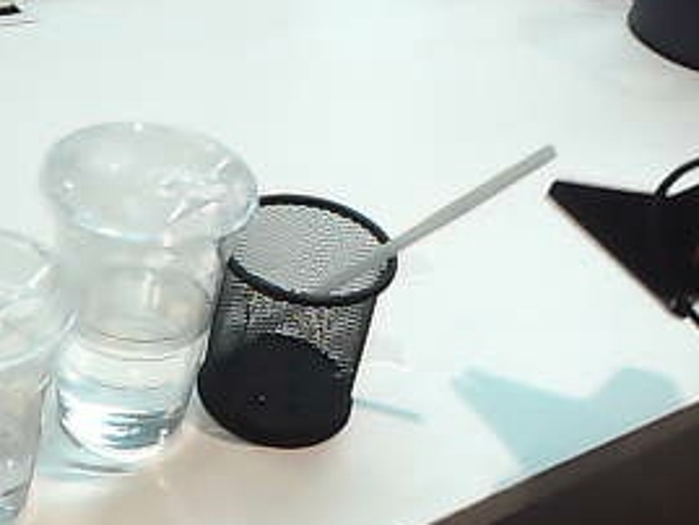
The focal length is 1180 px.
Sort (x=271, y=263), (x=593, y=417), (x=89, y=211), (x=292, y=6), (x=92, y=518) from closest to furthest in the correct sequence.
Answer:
1. (x=89, y=211)
2. (x=92, y=518)
3. (x=271, y=263)
4. (x=593, y=417)
5. (x=292, y=6)

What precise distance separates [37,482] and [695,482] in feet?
4.617

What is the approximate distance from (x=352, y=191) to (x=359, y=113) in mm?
116

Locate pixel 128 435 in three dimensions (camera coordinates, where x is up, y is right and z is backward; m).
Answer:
(-0.084, -0.106, -0.562)

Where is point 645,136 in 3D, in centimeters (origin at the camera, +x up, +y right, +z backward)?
(10.2, 23.6, -97.9)

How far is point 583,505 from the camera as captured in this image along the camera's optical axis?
169.1cm

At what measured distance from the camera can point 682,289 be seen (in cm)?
55.0

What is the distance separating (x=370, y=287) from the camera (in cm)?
57.0

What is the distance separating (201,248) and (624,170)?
508 millimetres

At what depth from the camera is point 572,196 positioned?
0.590m

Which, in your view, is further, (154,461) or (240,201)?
(154,461)

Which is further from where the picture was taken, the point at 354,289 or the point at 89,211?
the point at 354,289

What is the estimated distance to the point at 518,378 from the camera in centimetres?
69.2

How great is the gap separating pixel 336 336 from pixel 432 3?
0.617 meters

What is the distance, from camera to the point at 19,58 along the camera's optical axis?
87.6 centimetres

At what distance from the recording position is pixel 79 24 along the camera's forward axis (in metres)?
0.939

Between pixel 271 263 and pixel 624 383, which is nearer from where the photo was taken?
pixel 271 263

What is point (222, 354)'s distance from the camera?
58.7cm

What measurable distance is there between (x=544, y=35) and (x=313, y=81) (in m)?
0.272

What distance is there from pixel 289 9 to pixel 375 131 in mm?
207

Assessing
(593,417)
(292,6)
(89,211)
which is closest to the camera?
(89,211)

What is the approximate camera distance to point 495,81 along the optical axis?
1.007 meters

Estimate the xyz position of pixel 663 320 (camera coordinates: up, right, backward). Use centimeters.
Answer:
(-3.7, 19.7, -77.1)
